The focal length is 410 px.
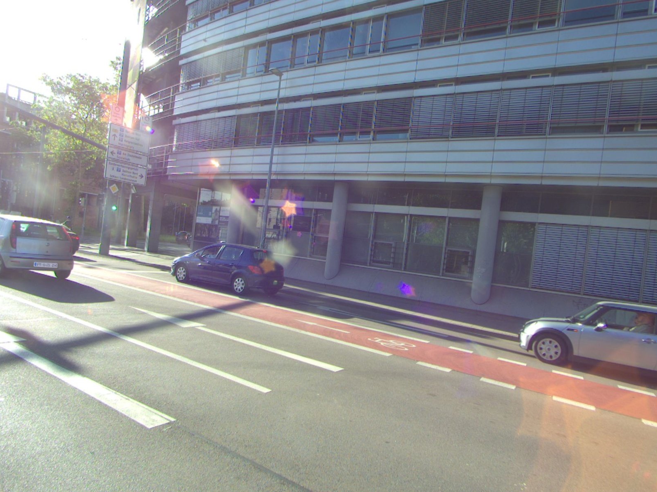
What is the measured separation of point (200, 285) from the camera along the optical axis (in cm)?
1372

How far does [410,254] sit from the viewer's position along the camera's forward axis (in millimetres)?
15989

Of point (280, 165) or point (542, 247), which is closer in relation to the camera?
point (542, 247)

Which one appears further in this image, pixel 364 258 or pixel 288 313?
pixel 364 258

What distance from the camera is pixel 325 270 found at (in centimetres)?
1713

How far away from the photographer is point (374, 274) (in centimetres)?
1620

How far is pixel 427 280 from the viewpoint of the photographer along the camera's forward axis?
49.8 ft

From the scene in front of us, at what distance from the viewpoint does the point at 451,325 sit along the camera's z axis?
1149 centimetres

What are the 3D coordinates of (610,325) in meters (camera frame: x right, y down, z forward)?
(5.66, 1.54, 8.09)

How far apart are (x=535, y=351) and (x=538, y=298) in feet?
17.9

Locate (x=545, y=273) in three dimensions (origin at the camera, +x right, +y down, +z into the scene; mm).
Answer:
(7207, 893, 13450)

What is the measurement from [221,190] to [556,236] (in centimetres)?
1722

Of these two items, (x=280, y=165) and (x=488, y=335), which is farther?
(x=280, y=165)

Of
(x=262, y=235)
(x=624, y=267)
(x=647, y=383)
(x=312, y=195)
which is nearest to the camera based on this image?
(x=647, y=383)

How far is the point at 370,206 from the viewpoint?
1670cm

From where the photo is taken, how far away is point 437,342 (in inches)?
351

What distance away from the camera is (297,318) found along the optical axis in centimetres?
960

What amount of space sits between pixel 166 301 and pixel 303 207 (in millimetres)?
9753

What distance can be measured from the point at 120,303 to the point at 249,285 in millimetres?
4228

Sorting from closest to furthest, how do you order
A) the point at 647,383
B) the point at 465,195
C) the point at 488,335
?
the point at 647,383 → the point at 488,335 → the point at 465,195

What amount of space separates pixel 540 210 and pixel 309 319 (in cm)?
917

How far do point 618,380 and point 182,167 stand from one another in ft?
67.8

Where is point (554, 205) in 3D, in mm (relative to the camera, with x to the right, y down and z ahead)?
(7565, -1311, 13610)
